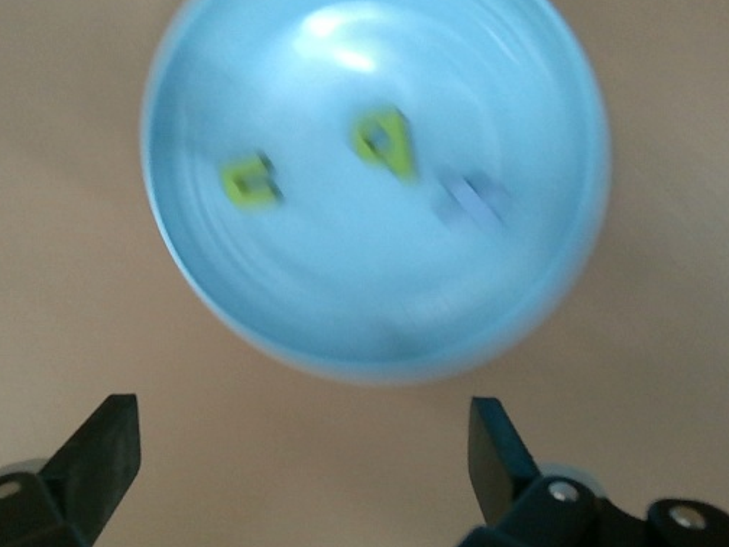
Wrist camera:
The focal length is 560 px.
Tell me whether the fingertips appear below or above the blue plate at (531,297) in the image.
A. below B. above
A
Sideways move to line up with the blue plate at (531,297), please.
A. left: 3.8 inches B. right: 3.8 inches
B
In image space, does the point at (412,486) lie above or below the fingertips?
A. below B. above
A
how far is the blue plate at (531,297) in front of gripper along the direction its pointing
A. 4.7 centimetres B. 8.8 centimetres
B
